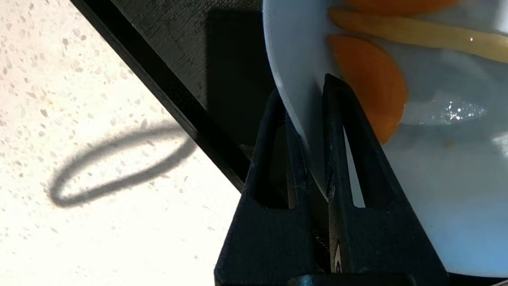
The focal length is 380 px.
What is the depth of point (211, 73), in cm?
17.2
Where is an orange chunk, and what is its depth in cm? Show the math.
Position in the image: (371, 72)
Opposite edges: (350, 36), (398, 122)
Size in pixels = sqrt((398 - 350)^2 + (122 - 36)^2) = 98 px
Real size ≈ 4.0 cm
Distance = focal length * real size / size in pixels = 380 * 4.0 / 98 = 15.5 cm
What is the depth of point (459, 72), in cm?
15.0
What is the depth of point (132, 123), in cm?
18.4
